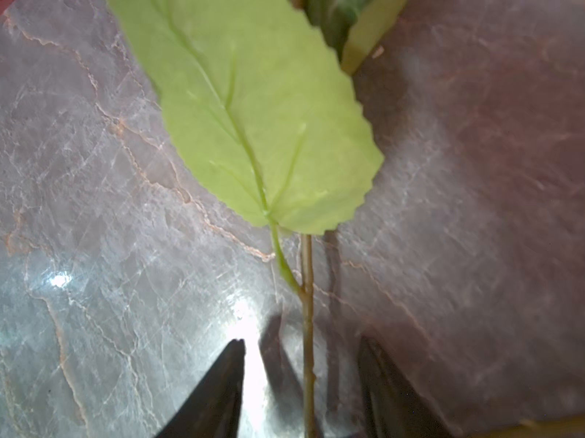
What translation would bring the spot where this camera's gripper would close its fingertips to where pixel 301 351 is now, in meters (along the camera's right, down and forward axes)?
(0.001, 0.003, 0.008)

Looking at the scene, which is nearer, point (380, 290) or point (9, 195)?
point (380, 290)

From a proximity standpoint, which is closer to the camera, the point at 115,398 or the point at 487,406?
the point at 487,406

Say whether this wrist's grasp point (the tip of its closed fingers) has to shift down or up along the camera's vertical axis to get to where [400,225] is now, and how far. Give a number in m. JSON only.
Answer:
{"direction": "up", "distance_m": 0.046}

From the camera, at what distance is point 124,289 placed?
0.13 m

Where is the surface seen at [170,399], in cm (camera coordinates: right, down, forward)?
(-5.7, 7.8, 11.8)

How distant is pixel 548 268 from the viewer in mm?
85

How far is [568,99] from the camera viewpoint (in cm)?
9.0

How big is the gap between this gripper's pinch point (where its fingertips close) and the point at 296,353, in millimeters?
10

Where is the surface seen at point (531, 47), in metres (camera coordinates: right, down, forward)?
(0.097, -0.065, 0.096)

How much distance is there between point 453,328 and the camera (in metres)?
0.09

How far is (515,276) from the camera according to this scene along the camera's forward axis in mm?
88

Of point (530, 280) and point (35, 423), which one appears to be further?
point (35, 423)

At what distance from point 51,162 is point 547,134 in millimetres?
263

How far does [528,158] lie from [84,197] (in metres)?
0.22

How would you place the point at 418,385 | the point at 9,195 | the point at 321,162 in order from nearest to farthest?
the point at 321,162
the point at 418,385
the point at 9,195

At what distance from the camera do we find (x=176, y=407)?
11.6 centimetres

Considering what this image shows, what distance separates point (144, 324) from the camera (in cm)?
12.7

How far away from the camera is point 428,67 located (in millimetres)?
106

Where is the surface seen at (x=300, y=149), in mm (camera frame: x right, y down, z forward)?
(2, -19, 70)

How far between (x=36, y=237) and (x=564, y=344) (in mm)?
263

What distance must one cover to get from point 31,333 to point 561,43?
0.952ft

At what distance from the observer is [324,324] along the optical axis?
103 millimetres

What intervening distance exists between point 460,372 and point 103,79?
0.785ft

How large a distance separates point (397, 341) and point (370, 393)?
2.2cm

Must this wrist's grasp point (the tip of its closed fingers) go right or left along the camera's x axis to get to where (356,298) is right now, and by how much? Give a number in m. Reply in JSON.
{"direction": "right", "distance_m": 0.023}

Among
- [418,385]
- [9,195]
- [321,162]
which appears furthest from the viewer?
[9,195]
